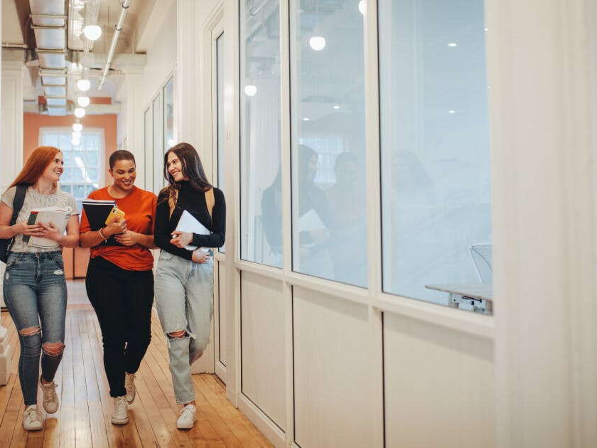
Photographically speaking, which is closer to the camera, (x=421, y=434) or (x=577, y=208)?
(x=577, y=208)

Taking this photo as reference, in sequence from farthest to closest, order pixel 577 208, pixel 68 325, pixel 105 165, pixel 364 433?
pixel 105 165, pixel 68 325, pixel 364 433, pixel 577 208

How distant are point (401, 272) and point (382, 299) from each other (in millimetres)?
107

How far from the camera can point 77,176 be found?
552 inches

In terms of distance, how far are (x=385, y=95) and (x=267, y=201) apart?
4.57 feet

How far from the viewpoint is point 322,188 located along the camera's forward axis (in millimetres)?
2666

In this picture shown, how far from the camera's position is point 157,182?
736cm

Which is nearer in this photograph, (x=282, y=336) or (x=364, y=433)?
(x=364, y=433)

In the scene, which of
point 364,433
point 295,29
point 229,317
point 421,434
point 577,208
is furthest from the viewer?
point 229,317

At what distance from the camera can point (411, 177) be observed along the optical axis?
207 cm

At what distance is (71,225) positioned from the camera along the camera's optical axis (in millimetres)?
3399

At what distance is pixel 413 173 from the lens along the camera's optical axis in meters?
2.07

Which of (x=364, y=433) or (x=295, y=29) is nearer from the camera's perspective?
(x=364, y=433)

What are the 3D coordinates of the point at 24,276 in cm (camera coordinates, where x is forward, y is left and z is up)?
(324, 137, -26)

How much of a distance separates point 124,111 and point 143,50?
143 inches

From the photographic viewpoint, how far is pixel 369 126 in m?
2.16

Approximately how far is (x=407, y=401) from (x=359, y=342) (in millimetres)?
372

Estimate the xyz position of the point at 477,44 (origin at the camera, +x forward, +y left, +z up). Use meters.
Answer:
(1.93, -0.54, 0.54)

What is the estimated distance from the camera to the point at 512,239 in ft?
4.23

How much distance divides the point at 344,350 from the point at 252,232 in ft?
4.76

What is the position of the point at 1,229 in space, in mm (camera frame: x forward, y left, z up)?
(3265, 1493, -27)

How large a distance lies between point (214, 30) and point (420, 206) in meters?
3.05

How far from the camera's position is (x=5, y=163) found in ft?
26.8
